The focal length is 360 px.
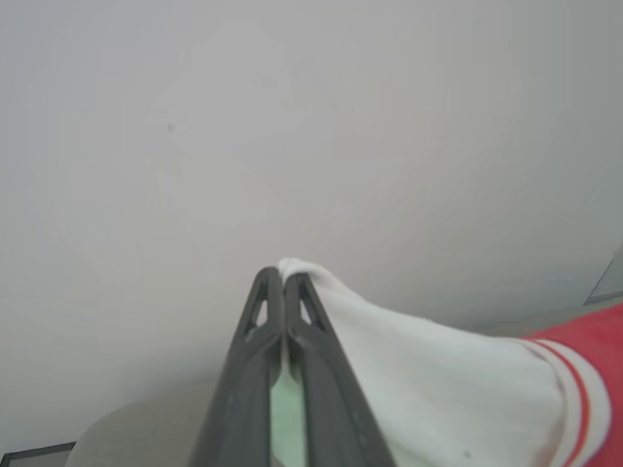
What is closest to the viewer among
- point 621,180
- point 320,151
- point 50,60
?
point 50,60

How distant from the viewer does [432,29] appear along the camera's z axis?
390 millimetres

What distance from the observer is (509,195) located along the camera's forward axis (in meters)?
0.539

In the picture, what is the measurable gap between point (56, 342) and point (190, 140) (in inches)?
15.67

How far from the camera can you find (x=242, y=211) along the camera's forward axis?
46.5 cm

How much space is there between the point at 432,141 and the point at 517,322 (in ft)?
1.480

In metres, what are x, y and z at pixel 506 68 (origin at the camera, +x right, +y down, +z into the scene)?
(0.230, -0.195, 0.431)

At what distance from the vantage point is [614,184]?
1.866ft

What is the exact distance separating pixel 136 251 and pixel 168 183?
0.373 feet

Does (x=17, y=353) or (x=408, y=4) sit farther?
(x=17, y=353)

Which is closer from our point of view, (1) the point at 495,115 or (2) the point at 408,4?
(2) the point at 408,4

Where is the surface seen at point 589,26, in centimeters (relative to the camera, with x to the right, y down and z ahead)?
(32.5, -24.2, 42.2)

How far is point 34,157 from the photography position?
37.3 centimetres

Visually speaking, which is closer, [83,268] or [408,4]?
[408,4]

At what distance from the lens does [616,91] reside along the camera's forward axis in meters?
0.477

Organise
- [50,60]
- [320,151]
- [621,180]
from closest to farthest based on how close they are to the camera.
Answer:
[50,60] → [320,151] → [621,180]

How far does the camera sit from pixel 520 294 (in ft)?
2.212

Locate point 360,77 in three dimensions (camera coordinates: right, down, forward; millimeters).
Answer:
(55, -175, 403)

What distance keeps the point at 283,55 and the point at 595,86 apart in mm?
402

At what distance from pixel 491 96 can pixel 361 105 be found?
0.165 meters

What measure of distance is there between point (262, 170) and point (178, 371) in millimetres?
394

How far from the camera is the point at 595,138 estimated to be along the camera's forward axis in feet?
1.682

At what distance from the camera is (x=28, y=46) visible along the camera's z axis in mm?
317
